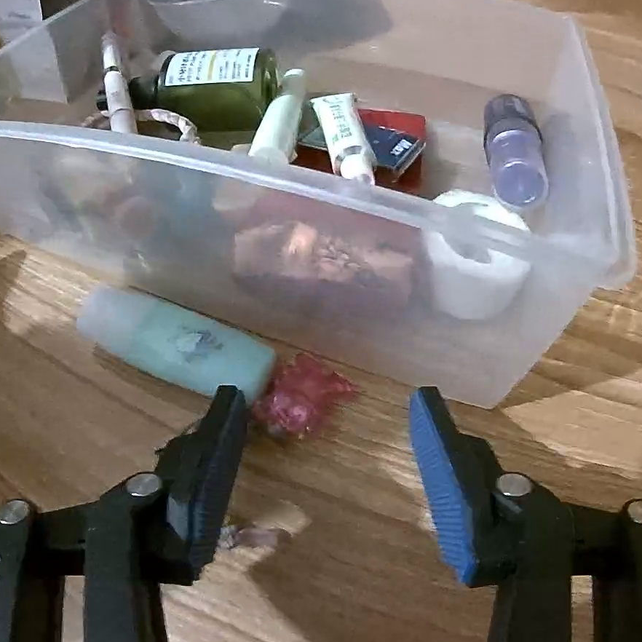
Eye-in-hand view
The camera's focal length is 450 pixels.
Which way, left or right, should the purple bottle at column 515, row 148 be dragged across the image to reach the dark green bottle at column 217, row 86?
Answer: left
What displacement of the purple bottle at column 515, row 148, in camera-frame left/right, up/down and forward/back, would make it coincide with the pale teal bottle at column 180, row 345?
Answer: left by 11 cm / down by 7 cm / back by 1 cm
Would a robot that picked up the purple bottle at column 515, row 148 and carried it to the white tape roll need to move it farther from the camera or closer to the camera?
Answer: closer
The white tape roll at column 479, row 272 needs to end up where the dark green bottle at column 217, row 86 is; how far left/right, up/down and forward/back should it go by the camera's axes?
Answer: left by 8 cm / up by 9 cm / forward by 10 cm
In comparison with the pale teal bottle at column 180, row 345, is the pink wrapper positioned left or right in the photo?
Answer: right
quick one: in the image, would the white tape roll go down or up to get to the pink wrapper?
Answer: down
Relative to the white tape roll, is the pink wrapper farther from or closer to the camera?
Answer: farther
